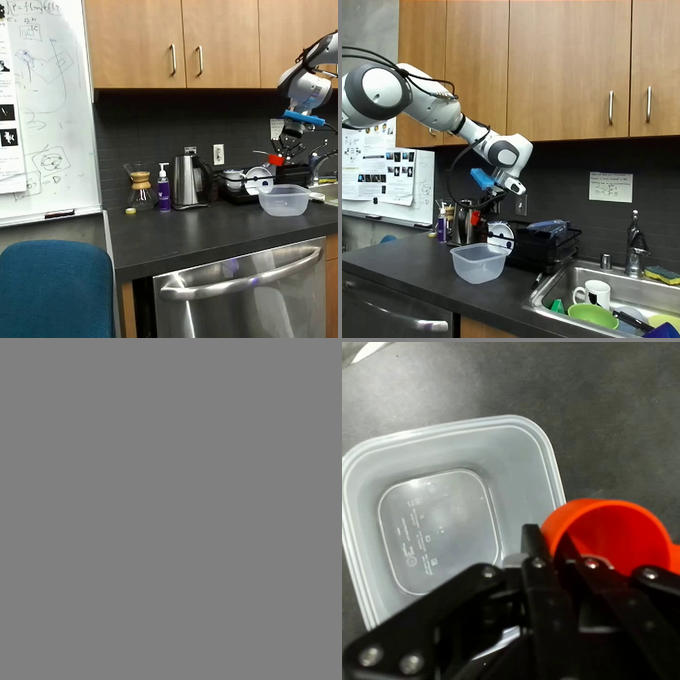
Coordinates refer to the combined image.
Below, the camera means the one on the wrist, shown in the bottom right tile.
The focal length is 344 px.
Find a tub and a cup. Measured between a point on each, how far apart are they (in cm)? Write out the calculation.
Tub: at (525, 460), depth ≈ 29.7 cm
Cup: at (617, 532), depth ≈ 18.4 cm
Difference across the image ≈ 6.6 cm
Depth difference = 29.7 - 18.4 = 11.3 cm
Distance = √(difference across the image² + depth difference²) = √(6.6² + 11.3²) = 13.1 cm
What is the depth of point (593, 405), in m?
0.406
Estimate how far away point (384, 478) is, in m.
0.305
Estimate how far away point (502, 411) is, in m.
0.365
